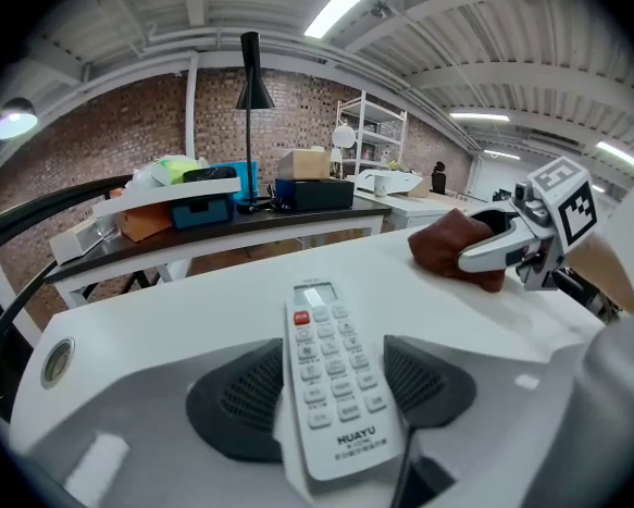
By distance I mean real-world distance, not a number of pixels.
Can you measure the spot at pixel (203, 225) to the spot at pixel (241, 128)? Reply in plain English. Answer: The spot at pixel (241, 128) lies at a distance from the spot at pixel (203, 225) of about 2.25 m.
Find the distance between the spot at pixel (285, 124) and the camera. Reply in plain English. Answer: Looking through the camera, the spot at pixel (285, 124) is about 1.98 m away.
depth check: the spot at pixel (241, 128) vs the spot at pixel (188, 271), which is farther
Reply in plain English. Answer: Comparing the spot at pixel (188, 271) and the spot at pixel (241, 128), the more distant object is the spot at pixel (241, 128).
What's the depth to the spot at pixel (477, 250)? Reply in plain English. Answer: The camera sees the spot at pixel (477, 250) at a depth of 0.13 m.
